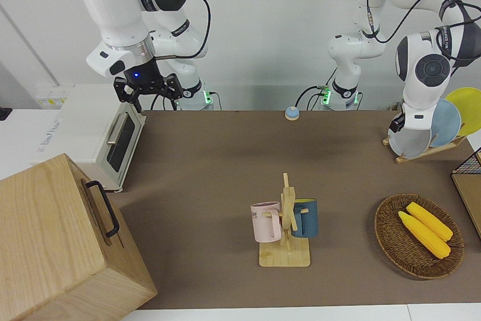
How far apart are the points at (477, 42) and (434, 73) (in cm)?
13.3
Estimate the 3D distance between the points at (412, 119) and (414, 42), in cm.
19.4
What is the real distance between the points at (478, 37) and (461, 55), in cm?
4.7
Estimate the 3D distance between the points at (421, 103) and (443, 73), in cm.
10.8
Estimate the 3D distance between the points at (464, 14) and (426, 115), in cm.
24.4
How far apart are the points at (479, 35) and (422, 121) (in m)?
0.218
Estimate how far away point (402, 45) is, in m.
0.672
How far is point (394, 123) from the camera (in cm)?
83.8
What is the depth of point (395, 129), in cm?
86.0
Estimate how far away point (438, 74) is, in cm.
59.5
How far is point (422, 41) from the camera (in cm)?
64.4
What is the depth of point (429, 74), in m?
0.601
